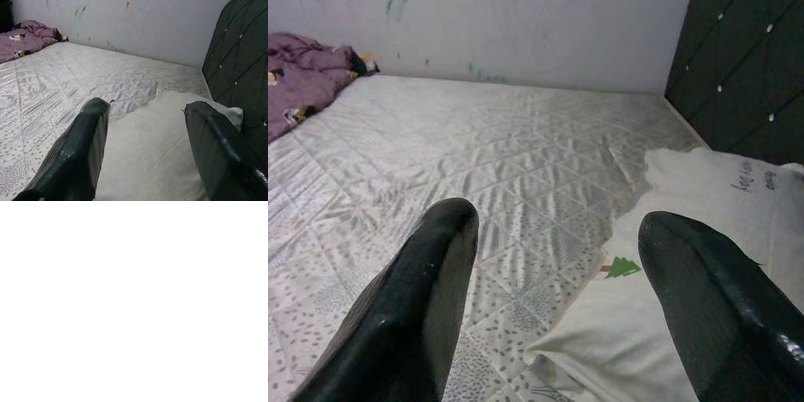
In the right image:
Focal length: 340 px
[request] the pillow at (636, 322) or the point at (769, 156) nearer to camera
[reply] the pillow at (636, 322)
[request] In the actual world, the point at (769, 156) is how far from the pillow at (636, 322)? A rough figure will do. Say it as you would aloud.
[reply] sixty-five centimetres
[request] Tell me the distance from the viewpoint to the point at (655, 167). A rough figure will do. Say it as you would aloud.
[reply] seventy-two centimetres
